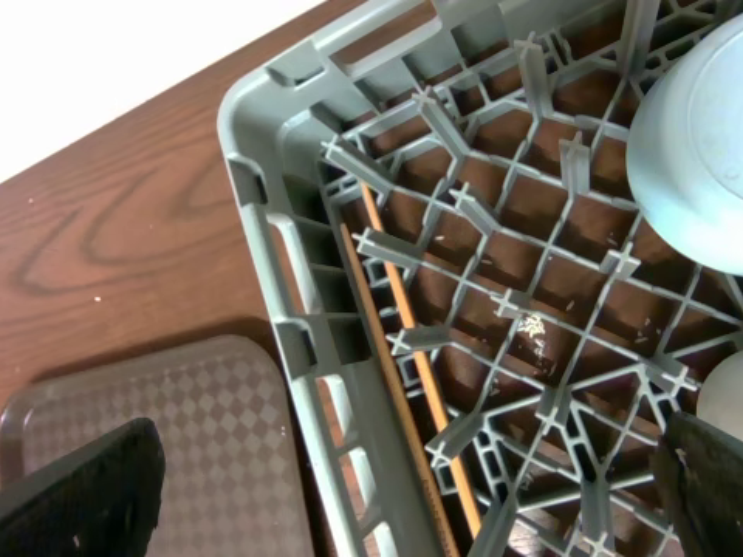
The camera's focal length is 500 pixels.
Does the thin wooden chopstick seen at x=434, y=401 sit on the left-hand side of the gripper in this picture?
Nope
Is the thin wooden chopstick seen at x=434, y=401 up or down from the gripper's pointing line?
Down
